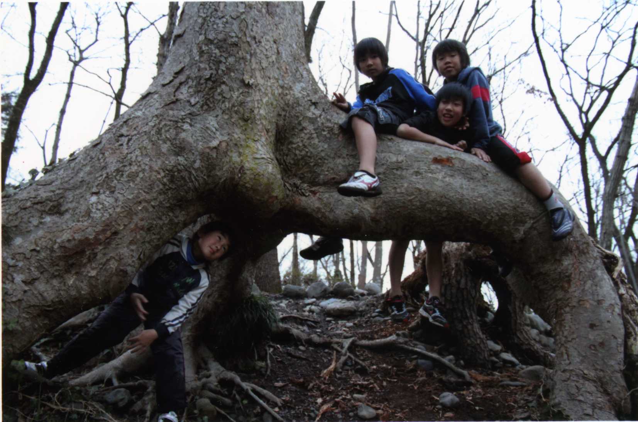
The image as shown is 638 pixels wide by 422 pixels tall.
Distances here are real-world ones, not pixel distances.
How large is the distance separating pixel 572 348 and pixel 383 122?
2502 mm

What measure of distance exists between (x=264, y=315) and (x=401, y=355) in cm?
167

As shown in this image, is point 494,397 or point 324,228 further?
point 494,397

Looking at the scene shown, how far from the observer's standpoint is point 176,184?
302 centimetres

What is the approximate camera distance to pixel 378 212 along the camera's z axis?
3613 millimetres

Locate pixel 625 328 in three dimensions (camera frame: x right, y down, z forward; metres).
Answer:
(2.69, 1.03, 3.95)

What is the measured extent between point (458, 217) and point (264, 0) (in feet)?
7.99

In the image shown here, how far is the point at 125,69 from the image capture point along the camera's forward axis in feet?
39.2

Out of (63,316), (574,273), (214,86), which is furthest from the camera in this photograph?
(574,273)

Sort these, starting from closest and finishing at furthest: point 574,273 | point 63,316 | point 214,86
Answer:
point 63,316 < point 214,86 < point 574,273

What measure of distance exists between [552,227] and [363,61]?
2317 millimetres

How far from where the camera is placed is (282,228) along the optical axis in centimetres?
391

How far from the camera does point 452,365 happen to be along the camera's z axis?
4758mm

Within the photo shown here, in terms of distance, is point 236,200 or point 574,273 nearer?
point 236,200

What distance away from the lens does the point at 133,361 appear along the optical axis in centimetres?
404

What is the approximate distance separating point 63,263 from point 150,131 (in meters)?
0.99

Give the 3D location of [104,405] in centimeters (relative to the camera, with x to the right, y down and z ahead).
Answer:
(-162, 147, 340)

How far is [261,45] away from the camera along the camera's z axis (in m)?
3.55

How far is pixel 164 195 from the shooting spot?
2.98m

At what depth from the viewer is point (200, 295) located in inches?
137

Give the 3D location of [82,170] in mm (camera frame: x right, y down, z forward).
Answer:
(-1500, -260, 2859)

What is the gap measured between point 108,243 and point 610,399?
395 centimetres
